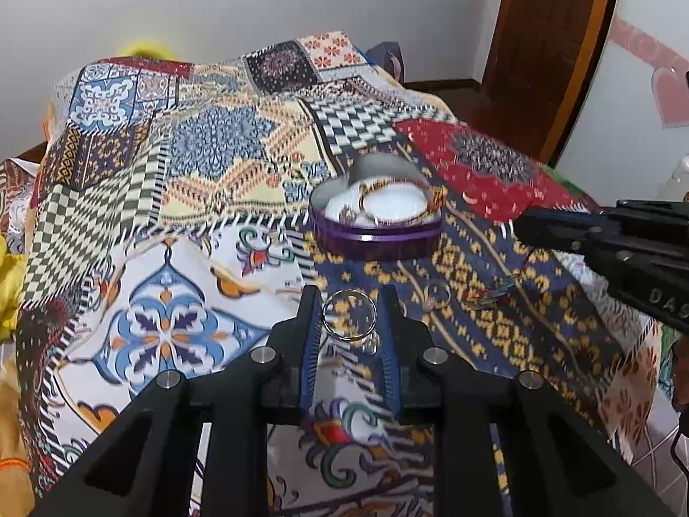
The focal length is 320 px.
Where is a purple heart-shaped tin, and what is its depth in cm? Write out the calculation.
Location: (376, 237)
Opposite edges: (309, 204), (441, 209)
Span in pixels = √((441 − 309)² + (209 − 204)²) = 132 px
Physical span ≈ 9.6 cm
Distance = focal length × physical span ÷ span in pixels = 320 × 9.6 ÷ 132 = 23.3 cm
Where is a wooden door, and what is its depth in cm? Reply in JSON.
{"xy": [556, 8], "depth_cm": 122.2}
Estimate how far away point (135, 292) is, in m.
0.155
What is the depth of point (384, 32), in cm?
149.9
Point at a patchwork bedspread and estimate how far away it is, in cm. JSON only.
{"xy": [186, 204], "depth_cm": 24.8}
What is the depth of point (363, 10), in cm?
135.4
